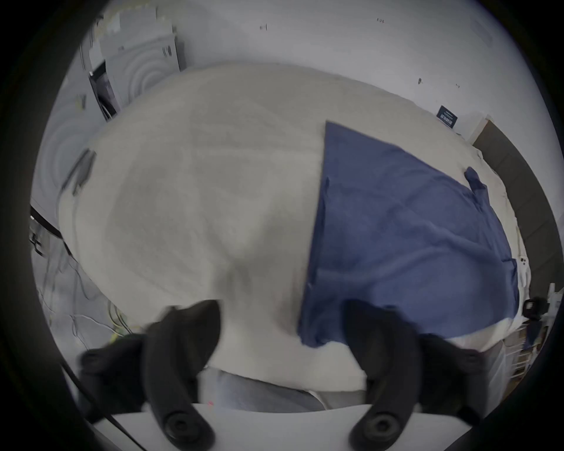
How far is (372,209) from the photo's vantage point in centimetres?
18.5

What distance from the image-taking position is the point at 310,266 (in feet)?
0.490

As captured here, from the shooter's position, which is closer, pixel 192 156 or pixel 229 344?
pixel 229 344

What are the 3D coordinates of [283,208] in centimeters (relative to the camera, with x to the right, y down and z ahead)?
(0.0, -1.9, 17.6)

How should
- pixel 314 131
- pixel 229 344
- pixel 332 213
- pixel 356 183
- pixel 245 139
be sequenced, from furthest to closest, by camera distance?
pixel 314 131, pixel 245 139, pixel 356 183, pixel 332 213, pixel 229 344

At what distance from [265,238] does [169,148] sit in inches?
9.06

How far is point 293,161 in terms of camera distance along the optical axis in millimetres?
209

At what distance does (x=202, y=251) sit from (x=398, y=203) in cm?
24.8

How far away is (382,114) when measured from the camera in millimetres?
341

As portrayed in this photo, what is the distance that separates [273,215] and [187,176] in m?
0.128

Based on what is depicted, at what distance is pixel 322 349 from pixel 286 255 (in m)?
0.094

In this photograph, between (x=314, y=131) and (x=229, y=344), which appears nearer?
(x=229, y=344)

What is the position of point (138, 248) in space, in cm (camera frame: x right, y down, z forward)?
(-16.4, 2.6, 14.2)

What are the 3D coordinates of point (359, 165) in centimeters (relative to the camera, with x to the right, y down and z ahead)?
(11.3, -9.0, 21.9)

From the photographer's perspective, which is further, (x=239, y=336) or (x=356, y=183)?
(x=356, y=183)

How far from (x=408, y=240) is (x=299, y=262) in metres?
0.143

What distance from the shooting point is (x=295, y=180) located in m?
0.194

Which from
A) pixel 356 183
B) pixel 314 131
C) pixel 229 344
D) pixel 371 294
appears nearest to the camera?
pixel 229 344

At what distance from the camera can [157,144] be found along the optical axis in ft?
0.728

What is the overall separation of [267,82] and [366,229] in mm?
508

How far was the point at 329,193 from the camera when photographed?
0.619 feet

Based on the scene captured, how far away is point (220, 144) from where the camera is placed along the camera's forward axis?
8.65 inches

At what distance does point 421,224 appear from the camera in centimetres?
17.9
